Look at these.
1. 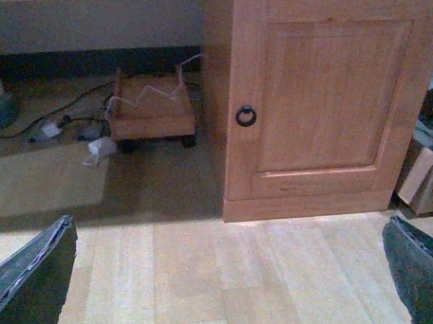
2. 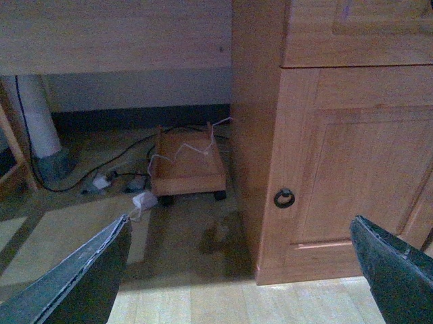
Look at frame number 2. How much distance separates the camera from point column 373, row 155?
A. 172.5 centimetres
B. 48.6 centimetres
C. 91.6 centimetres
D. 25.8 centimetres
B.

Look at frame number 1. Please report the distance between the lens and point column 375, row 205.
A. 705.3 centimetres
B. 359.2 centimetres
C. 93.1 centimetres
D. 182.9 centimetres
C.

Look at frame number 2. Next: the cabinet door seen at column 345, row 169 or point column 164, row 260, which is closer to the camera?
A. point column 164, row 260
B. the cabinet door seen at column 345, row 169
B.

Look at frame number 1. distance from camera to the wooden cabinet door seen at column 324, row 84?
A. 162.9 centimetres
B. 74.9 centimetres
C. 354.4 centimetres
B.

